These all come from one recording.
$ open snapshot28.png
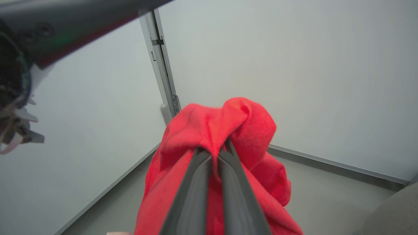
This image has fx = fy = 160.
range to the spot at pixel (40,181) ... 40 centimetres
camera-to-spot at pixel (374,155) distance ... 49 centimetres
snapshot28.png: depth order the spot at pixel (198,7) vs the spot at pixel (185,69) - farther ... the spot at pixel (185,69)
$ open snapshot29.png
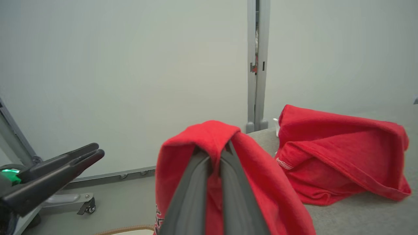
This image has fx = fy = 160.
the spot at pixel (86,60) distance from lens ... 54 centimetres
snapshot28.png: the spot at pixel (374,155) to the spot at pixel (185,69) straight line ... 74 centimetres
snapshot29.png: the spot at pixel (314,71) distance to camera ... 67 centimetres
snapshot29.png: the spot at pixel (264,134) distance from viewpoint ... 43 centimetres
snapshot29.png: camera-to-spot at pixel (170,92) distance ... 63 centimetres
